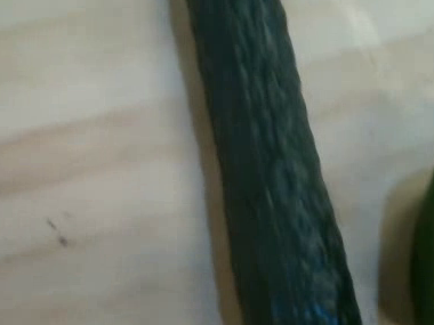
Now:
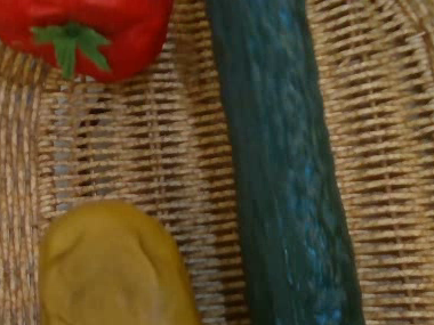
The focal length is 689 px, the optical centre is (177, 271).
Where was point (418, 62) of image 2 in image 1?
out of view
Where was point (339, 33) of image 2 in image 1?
out of view
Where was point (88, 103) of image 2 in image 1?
out of view
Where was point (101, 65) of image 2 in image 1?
out of view
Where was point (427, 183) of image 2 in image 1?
out of view
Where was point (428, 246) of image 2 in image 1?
out of view
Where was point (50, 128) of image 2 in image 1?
out of view
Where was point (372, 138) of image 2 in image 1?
out of view
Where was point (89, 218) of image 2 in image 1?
out of view
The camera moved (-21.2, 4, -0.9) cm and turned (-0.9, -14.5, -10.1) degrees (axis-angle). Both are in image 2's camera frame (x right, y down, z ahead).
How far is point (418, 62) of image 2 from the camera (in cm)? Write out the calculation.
Same point in image 1: out of view, so can't triangulate
Depth ≈ 27.7 cm
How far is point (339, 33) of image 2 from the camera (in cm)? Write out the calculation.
Same point in image 1: out of view, so can't triangulate
Depth ≈ 28.9 cm
